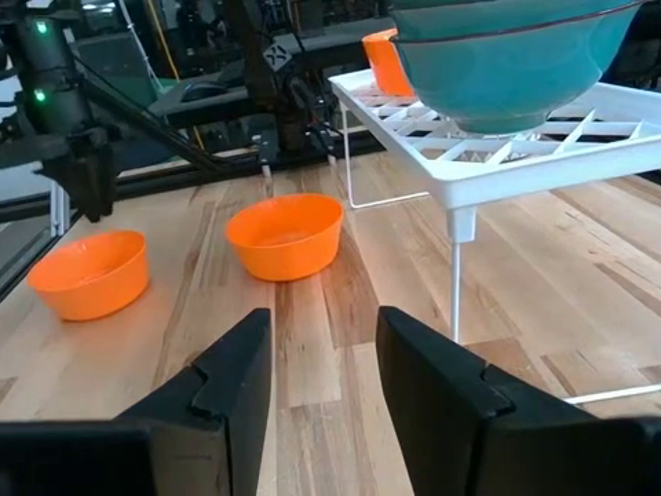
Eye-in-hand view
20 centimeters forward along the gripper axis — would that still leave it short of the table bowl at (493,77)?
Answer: no
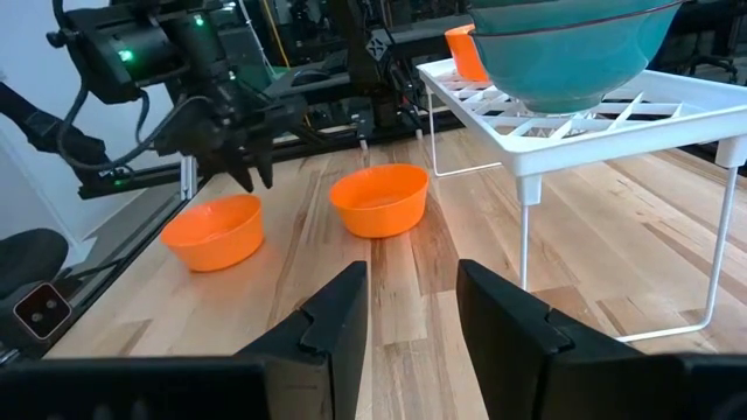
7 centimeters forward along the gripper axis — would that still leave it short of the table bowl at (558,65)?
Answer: yes
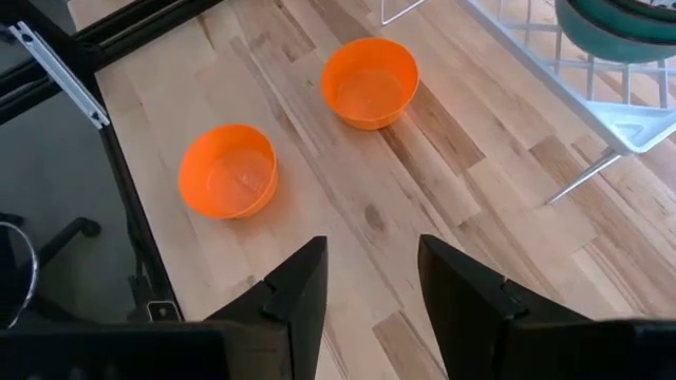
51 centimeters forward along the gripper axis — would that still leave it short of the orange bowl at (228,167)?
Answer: no
